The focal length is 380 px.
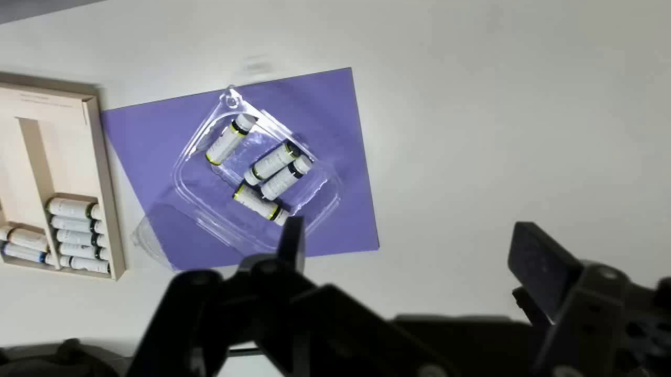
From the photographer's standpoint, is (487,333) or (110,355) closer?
(487,333)

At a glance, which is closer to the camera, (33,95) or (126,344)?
(33,95)

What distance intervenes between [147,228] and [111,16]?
0.29 m

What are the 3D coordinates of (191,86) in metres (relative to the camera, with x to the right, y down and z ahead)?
(-0.179, -0.128, 0.471)

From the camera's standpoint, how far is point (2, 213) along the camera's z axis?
1.893 ft

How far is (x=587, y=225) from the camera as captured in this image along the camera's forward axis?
53.2 centimetres

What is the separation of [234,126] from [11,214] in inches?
15.58

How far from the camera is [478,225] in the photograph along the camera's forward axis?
54.2cm

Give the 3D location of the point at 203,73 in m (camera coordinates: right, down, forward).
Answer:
(-0.161, -0.141, 0.462)

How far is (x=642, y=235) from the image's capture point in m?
0.53

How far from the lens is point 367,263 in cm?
58.4

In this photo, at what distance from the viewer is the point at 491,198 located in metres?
0.52

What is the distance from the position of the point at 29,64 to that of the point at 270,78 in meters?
0.30

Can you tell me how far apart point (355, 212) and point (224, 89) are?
236 mm

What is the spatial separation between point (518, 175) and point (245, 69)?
1.213 ft

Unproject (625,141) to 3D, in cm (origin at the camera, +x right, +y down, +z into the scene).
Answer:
(35.4, -6.1, 47.3)

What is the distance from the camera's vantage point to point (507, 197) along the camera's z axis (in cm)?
51.9

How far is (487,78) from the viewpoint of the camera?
1.468ft

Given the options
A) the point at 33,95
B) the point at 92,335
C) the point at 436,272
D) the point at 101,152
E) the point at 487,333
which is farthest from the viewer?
the point at 92,335

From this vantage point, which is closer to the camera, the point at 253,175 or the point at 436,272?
the point at 253,175

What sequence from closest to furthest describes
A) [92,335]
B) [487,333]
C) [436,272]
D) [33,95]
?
[487,333] → [33,95] → [436,272] → [92,335]

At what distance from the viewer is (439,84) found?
453 mm

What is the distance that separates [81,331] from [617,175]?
887 millimetres
